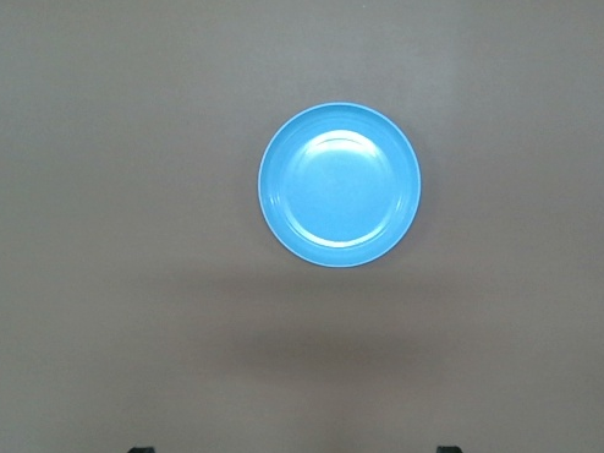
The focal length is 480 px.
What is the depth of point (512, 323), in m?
0.640
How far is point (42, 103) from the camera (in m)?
0.578
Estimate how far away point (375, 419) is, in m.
0.675
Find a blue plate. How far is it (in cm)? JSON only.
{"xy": [339, 173], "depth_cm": 59.1}
